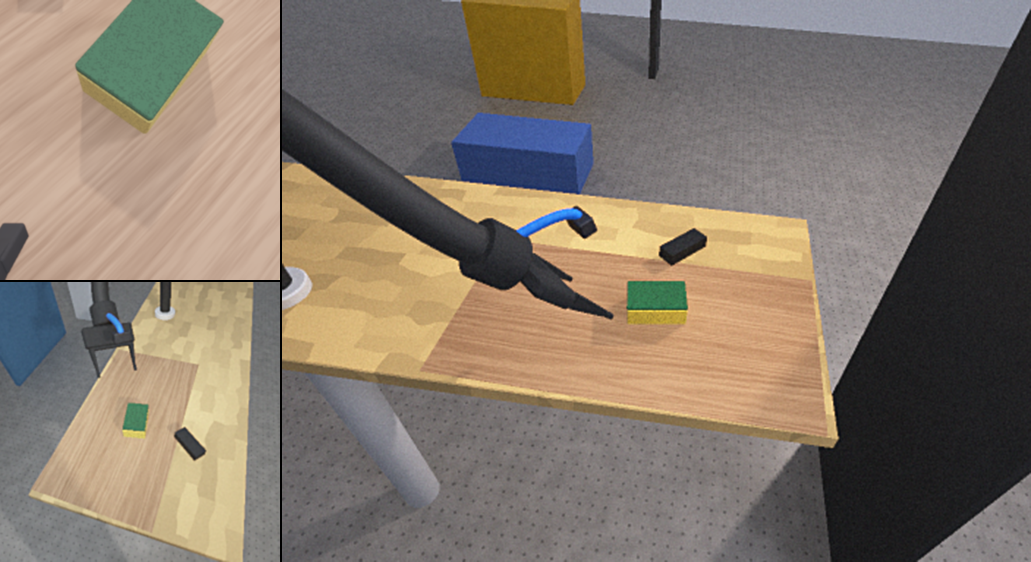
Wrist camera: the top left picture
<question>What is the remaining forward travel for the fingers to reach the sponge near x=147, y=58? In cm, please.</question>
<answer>About 11.6 centimetres, forward only.</answer>
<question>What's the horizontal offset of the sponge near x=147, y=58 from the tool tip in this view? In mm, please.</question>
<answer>Roughly 12 millimetres left for the sponge near x=147, y=58.</answer>
